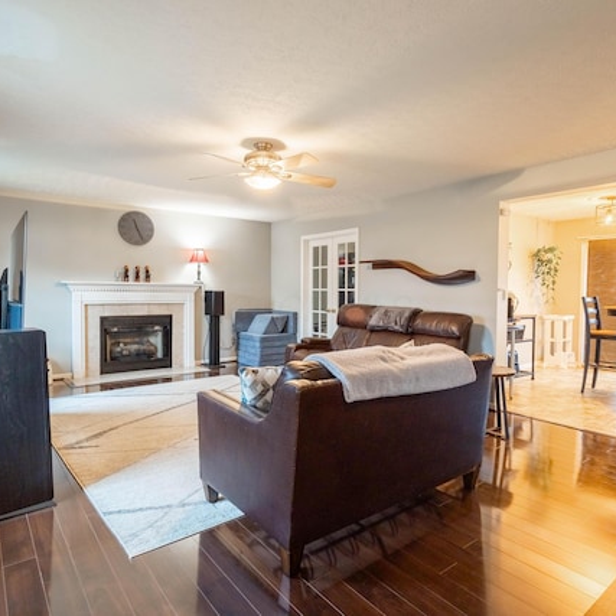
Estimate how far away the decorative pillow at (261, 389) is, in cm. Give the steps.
Edges: (262, 366), (262, 412)
Physical span ≈ 21.9 cm
Span in the image = 412 - 366 = 46 px
Focal length ≈ 440 px
Depth = focal length × physical span / span in the image = 440 × 21.9 / 46 = 209.5 cm
